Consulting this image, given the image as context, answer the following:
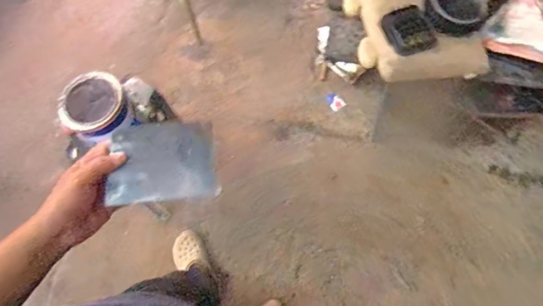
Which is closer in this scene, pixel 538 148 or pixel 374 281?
pixel 374 281

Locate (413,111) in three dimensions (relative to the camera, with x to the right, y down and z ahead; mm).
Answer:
(569, -166, 1616)

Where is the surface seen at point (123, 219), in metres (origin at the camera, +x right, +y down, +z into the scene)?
(-0.575, 0.257, 1.568)

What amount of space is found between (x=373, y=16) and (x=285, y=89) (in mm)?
592

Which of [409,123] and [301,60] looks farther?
[301,60]

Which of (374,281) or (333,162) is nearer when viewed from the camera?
(374,281)

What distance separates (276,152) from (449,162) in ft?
2.217

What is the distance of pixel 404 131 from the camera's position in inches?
63.54

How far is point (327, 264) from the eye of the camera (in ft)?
4.884

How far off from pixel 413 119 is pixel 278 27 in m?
0.764

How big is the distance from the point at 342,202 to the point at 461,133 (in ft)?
1.720

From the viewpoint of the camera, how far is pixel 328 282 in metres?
1.471

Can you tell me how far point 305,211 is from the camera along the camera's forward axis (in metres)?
1.577

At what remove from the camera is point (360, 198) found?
1547 millimetres

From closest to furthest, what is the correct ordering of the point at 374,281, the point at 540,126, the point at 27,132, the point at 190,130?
the point at 190,130 → the point at 374,281 → the point at 540,126 → the point at 27,132

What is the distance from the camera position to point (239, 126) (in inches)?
68.92

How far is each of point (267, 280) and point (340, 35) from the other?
0.920 meters

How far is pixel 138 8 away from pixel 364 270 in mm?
1636

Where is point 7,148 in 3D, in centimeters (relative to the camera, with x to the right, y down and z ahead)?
(-120.5, -1.8, 184.9)

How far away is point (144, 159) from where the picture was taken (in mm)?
510

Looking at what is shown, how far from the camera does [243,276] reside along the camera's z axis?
153.3 centimetres

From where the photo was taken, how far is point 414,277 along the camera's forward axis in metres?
1.372

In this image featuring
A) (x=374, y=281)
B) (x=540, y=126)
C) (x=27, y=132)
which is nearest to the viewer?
(x=374, y=281)
